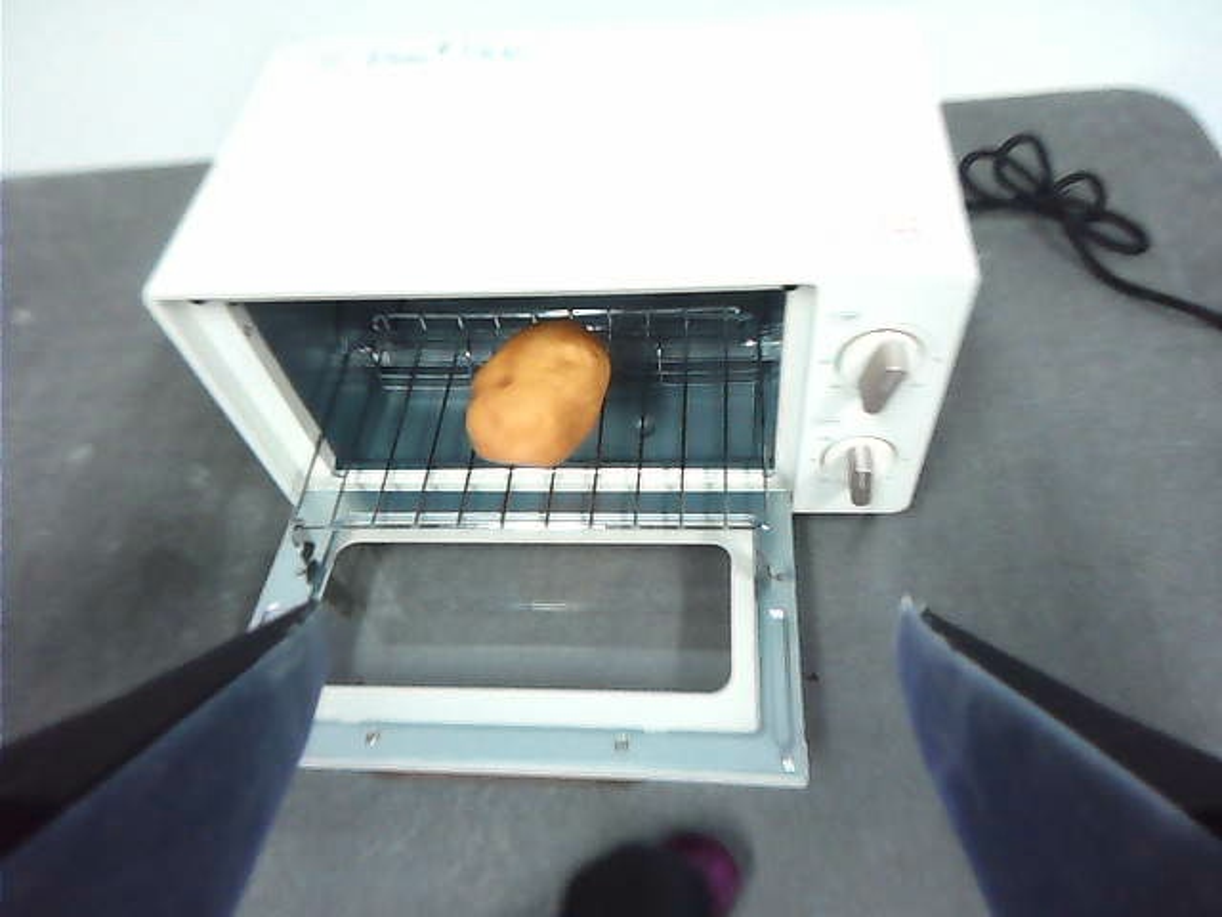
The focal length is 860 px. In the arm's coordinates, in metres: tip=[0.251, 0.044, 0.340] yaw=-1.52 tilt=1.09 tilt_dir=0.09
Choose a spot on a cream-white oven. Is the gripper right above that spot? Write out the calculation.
Cream-white oven: at (573, 153)
Going straight down, the gripper lands: below the image
Offset right in the image: about -0.035 m
Offset up in the image: about 0.324 m
Image right, in the arm's axes = (cos(yaw), sin(yaw)) = (cos(-1.52), sin(-1.52)) = (0.051, -0.999)
Image up, in the arm's axes = (-sin(yaw), cos(yaw)) = (0.999, 0.051)
Move = offset right * image right + offset up * image up = -0.035 * (0.051, -0.999) + 0.324 * (0.999, 0.051) = (0.322, 0.051) m
New position = tip + move = (0.251, 0.044) + (0.322, 0.051) = (0.573, 0.095) m
Distance to move = sqrt(0.322^2 + 0.051^2) = 0.326 m
Lined up (within 0.02 m)? 0.326 >= 0.02, so no
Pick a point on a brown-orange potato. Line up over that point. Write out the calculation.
Brown-orange potato: at (539, 394)
Going straight down, the gripper lands: below the image
Offset right in the image: about -0.056 m
Offset up in the image: about 0.240 m
Image right, in the arm's axes = (cos(yaw), sin(yaw)) = (cos(-1.52), sin(-1.52)) = (0.051, -0.999)
Image up, in the arm's axes = (-sin(yaw), cos(yaw)) = (0.999, 0.051)
Move = offset right * image right + offset up * image up = -0.056 * (0.051, -0.999) + 0.240 * (0.999, 0.051) = (0.237, 0.068) m
New position = tip + move = (0.251, 0.044) + (0.237, 0.068) = (0.488, 0.112) m
Distance to move = sqrt(0.237^2 + 0.068^2) = 0.247 m
Lined up to begin with (within 0.02 m)? 0.247 >= 0.02, so no
